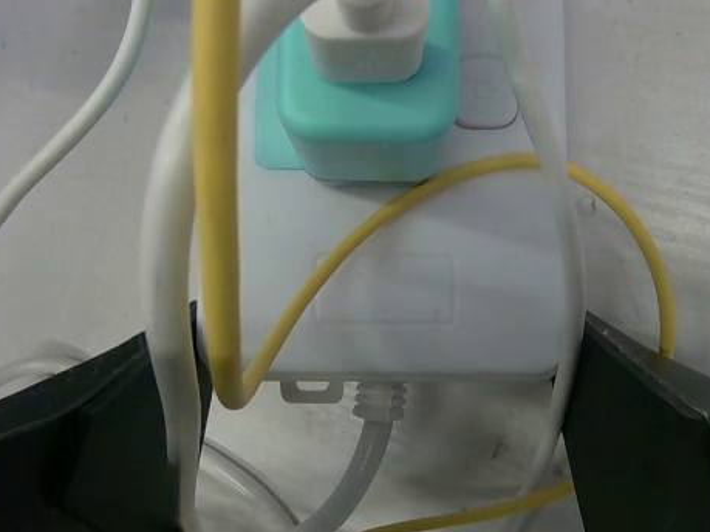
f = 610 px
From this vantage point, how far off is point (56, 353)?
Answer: 247 millimeters.
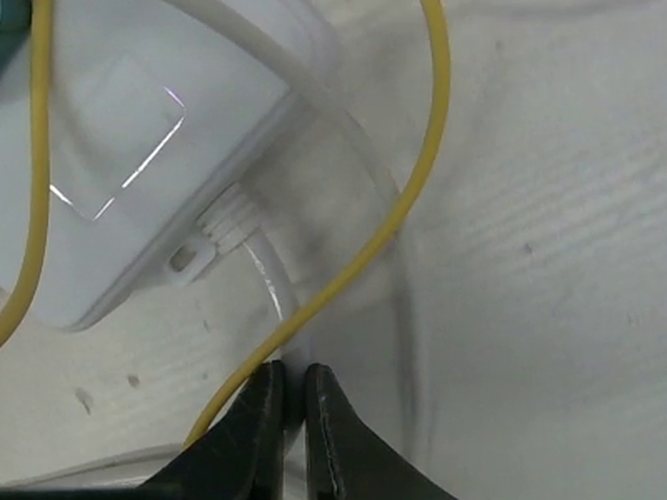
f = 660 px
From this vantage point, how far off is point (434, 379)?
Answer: 155 millimeters.
